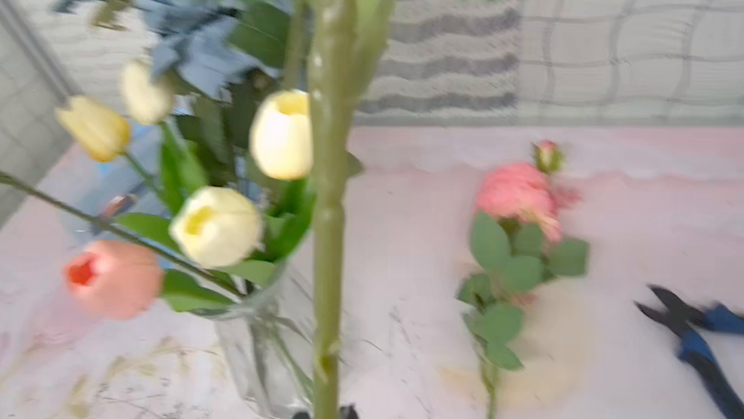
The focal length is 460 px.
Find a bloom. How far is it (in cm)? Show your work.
Location: (215, 228)
Endpoints: (185, 203), (251, 252)
Size in pixels = sqrt((251 - 185)^2 + (252 - 203)^2) = 82 px
True size: about 3.5 cm
Depth = focal length * true size / size in pixels = 460 * 3.5 / 82 = 19.6 cm
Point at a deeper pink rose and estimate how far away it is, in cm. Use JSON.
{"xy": [515, 192], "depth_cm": 43.1}
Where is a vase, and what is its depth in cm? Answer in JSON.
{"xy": [251, 316], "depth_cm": 32.8}
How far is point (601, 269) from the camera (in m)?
0.443
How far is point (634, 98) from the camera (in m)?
0.556
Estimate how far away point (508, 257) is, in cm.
41.2
